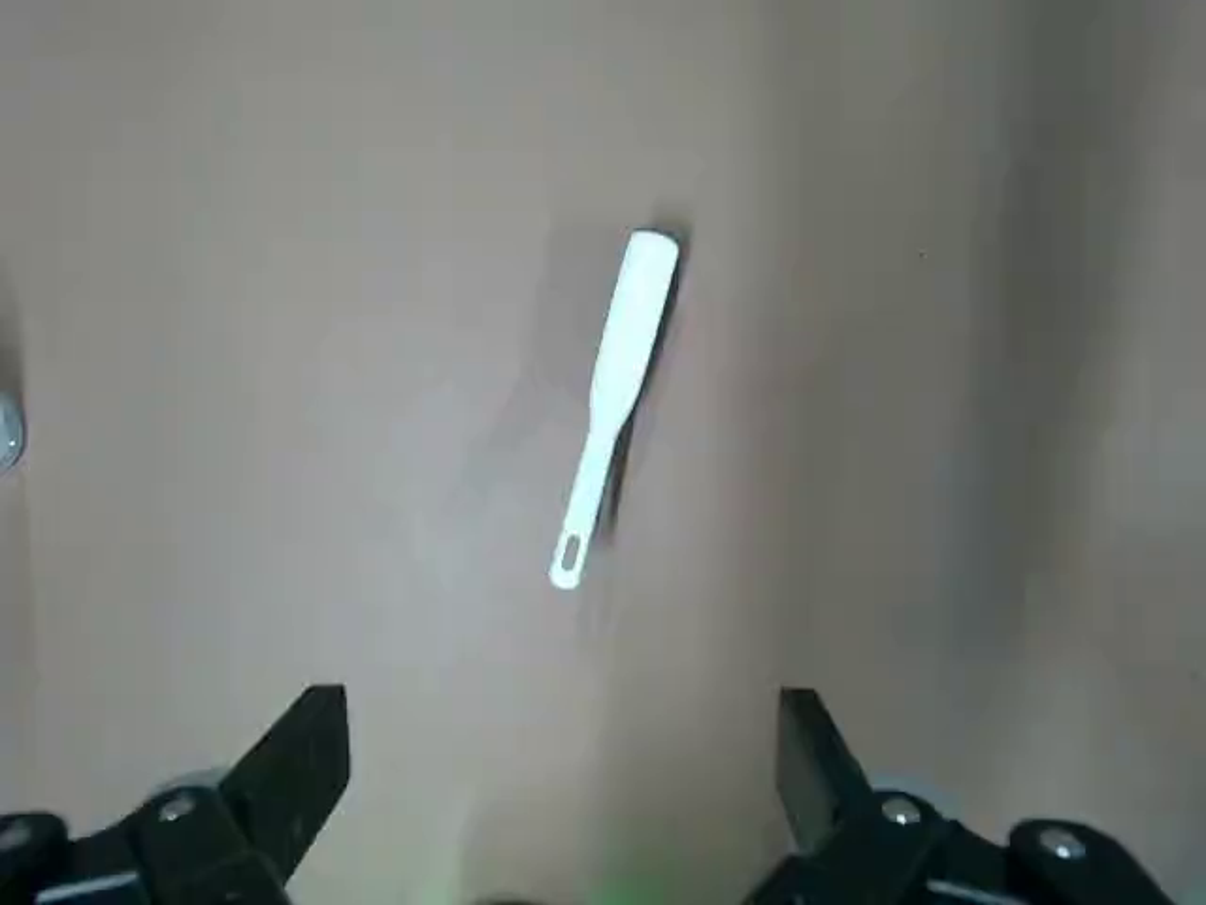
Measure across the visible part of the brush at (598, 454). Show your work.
Physical span: about 27.8 cm
Edge pixels: (563, 589), (657, 231)
Span in the image = sqrt((657 - 563)^2 + (589 - 231)^2) = 370 px
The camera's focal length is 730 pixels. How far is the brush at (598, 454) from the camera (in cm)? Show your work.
Depth = focal length * physical span / span in the image = 730 * 27.8 / 370 = 54.8 cm
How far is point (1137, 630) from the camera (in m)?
0.630
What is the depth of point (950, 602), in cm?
63.0
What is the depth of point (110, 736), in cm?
66.9
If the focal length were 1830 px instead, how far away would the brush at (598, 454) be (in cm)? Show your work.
Depth = focal length * physical span / span in the image = 1830 * 27.8 / 370 = 137.5 cm
